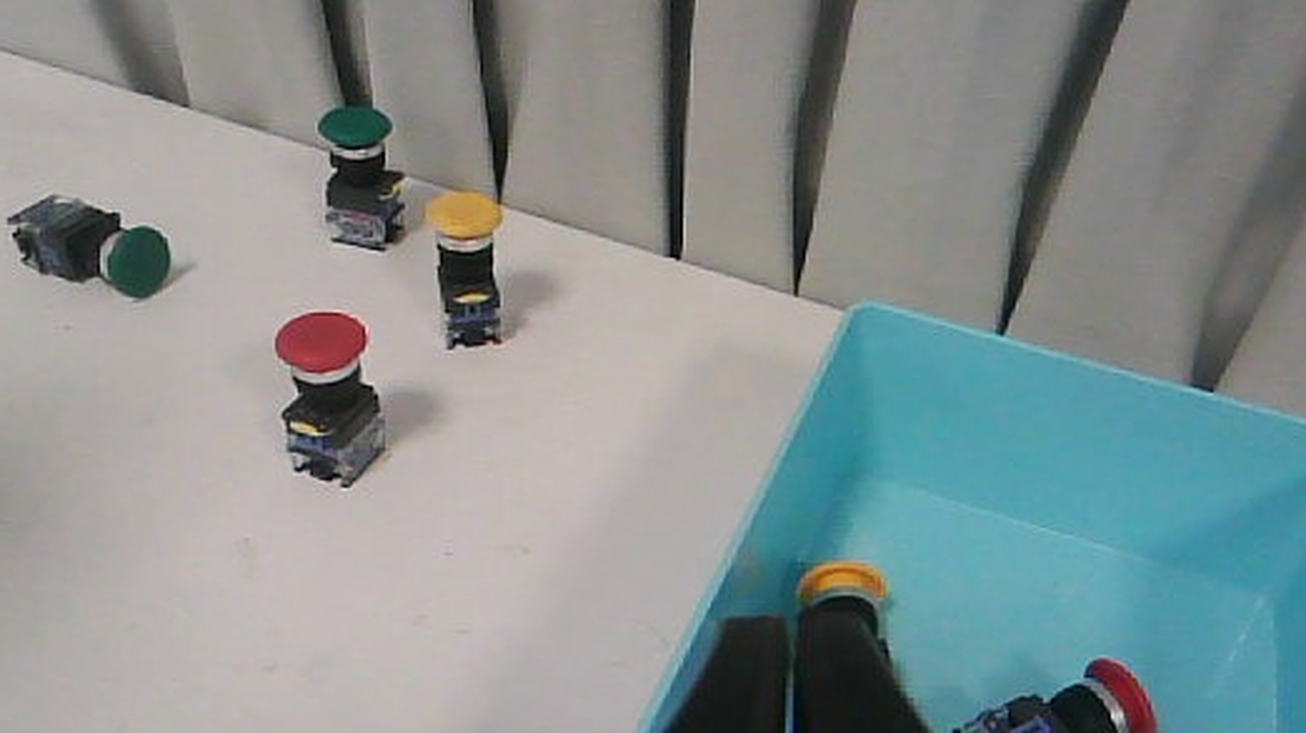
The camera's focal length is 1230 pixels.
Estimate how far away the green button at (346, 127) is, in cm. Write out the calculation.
Real span ≈ 3.9 cm
Endpoints: (318, 127), (391, 127)
Span in the image = 391 − 318 = 73 px
Depth = focal length × real span ÷ span in the image = 1230 × 3.9 ÷ 73 = 65.7 cm
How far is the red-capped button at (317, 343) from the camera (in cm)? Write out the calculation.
Real span ≈ 3.8 cm
Endpoints: (276, 343), (366, 343)
Span in the image = 366 − 276 = 90 px
Depth = focal length × real span ÷ span in the image = 1230 × 3.8 ÷ 90 = 51.9 cm
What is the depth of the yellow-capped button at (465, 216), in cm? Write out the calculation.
Real span ≈ 3.8 cm
Endpoints: (426, 216), (501, 216)
Span in the image = 501 − 426 = 75 px
Depth = focal length × real span ÷ span in the image = 1230 × 3.8 ÷ 75 = 62.3 cm
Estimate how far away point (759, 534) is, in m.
0.477
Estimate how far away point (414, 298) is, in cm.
70.4
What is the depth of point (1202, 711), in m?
0.547
